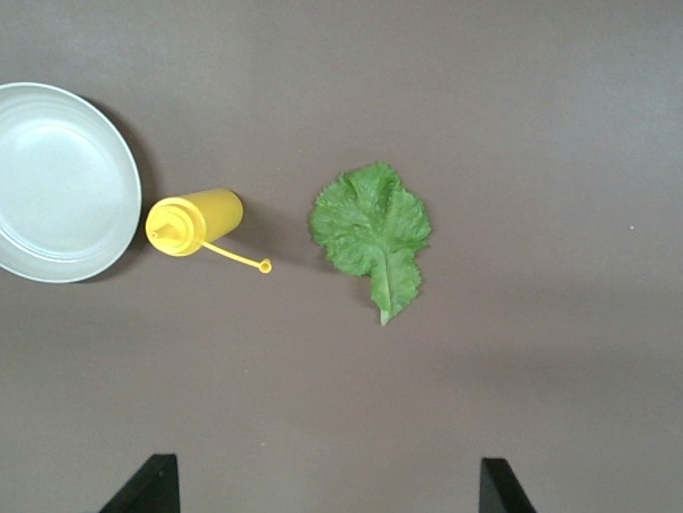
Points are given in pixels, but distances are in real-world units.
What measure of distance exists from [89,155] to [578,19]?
20.01 inches

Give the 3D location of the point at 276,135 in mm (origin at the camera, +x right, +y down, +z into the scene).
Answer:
(-66, -123, 535)

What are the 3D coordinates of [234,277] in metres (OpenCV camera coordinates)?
(-0.117, 0.024, 0.568)

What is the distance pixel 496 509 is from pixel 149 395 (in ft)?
1.824

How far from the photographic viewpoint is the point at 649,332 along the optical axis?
1.827 ft

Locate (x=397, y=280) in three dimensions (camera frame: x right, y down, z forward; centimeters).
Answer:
(5.9, 2.6, 54.2)

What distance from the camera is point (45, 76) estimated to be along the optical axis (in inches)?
21.01

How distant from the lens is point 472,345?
0.570m

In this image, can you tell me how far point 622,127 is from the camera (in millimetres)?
515

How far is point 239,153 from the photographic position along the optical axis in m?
0.540

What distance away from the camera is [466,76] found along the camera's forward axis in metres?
0.513

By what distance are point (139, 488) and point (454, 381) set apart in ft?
1.623

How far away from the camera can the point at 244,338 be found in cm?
58.2

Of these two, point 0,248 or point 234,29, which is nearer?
point 234,29

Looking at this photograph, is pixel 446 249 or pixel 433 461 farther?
pixel 433 461

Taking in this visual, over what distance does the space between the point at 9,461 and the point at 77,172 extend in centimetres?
37.0

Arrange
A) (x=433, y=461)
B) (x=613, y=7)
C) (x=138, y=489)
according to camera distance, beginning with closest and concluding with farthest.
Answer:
1. (x=138, y=489)
2. (x=613, y=7)
3. (x=433, y=461)

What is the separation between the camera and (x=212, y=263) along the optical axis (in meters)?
0.565

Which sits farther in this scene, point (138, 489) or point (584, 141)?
point (584, 141)

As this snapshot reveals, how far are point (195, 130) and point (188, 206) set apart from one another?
0.498ft

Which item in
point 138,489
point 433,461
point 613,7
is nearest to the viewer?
point 138,489

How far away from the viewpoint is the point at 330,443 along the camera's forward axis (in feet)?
1.981

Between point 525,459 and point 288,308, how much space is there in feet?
1.112
